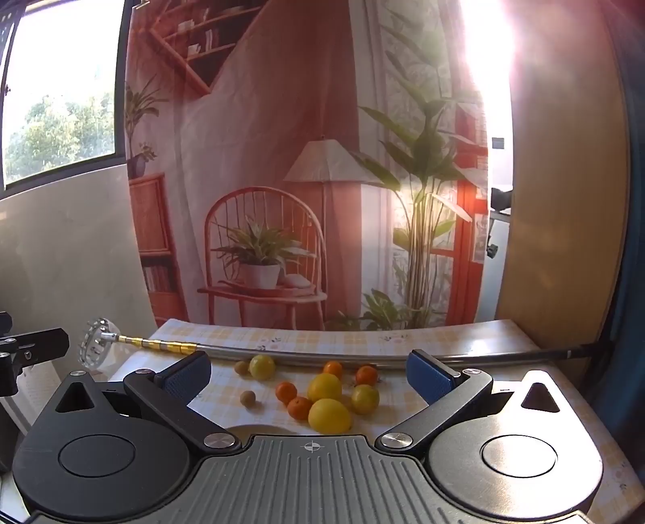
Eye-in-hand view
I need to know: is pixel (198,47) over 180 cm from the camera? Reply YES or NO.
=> NO
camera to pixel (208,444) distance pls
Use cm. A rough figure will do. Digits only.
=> 6
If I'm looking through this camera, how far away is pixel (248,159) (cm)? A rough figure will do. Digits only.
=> 87
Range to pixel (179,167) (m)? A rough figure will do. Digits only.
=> 0.93
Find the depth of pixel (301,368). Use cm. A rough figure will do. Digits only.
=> 57
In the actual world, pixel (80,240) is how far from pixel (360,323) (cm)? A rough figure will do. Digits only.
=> 129
